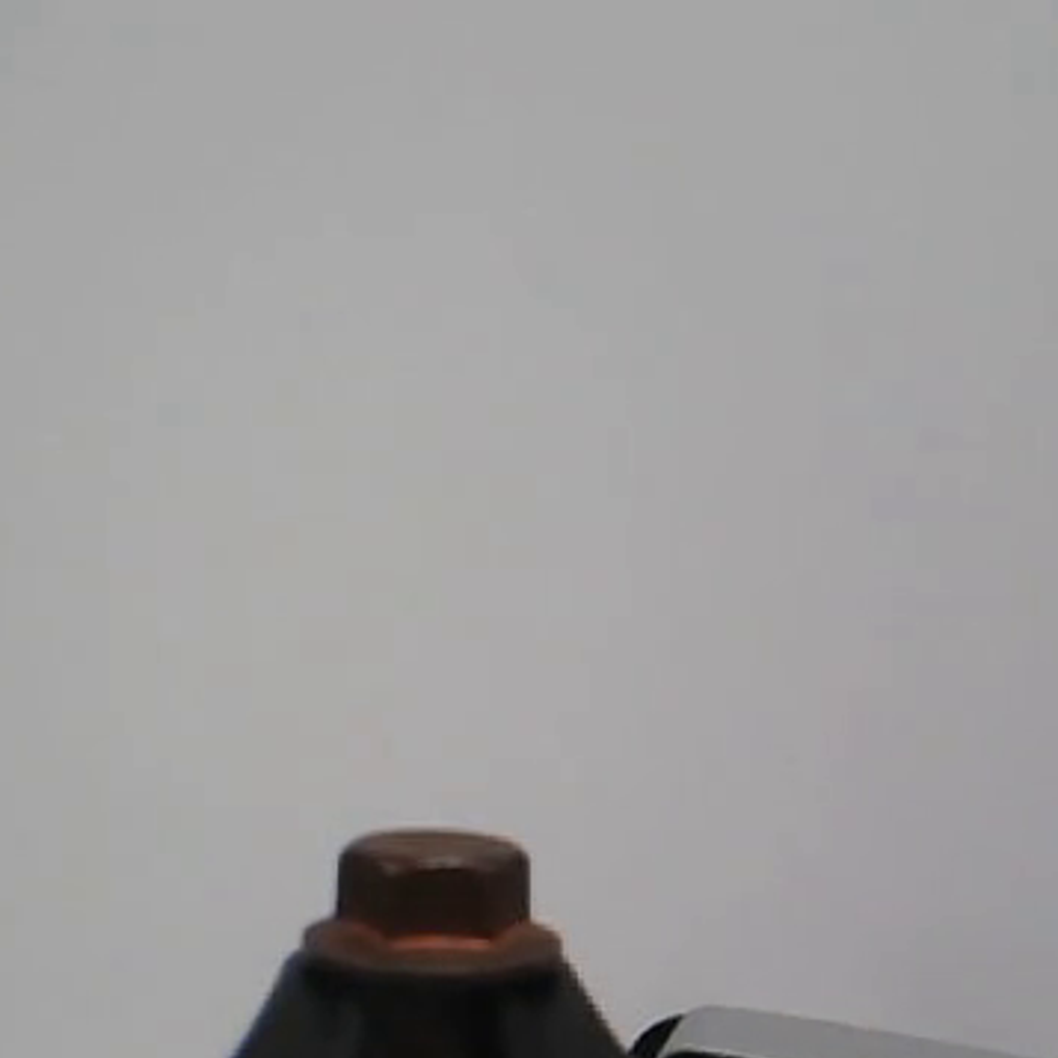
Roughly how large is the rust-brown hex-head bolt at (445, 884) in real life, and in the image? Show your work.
True size ≈ 1.5 cm
Edges: (339, 884), (529, 884)
Size in the image = 529 - 339 = 190 px
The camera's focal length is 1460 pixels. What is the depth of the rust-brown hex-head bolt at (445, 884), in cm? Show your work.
Depth = focal length · true size / size in the image = 1460 · 1.5 / 190 = 11.5 cm
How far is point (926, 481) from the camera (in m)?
0.628
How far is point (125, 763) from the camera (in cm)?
68.5
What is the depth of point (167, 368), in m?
0.645
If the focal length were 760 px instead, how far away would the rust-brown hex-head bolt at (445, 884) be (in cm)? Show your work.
Depth = focal length · true size / size in the image = 760 · 1.5 / 190 = 6.0 cm
